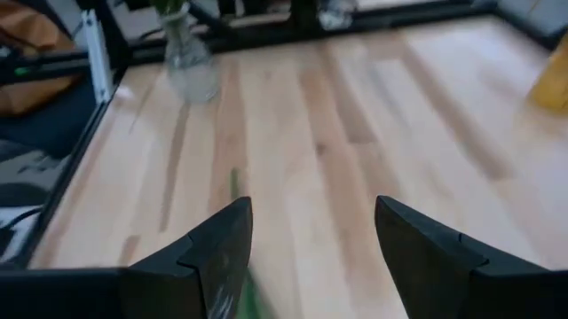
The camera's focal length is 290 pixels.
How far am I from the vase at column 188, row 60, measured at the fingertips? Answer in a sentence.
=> The vase at column 188, row 60 is 389 millimetres away.
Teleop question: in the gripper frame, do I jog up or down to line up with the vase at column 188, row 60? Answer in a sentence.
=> You'd move up.
